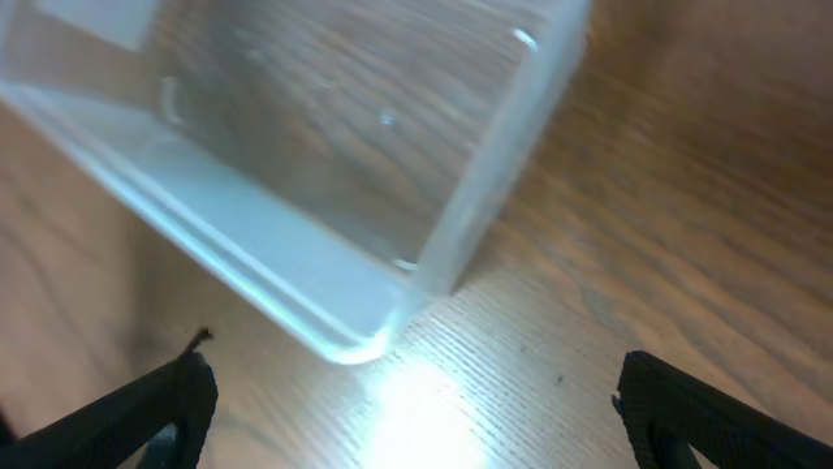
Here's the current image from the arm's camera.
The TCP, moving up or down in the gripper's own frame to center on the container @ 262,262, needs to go 2 cm down.
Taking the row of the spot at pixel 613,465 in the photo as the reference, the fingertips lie above it.
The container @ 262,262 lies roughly 12 cm from the fingertips.
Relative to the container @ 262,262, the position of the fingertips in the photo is lower.
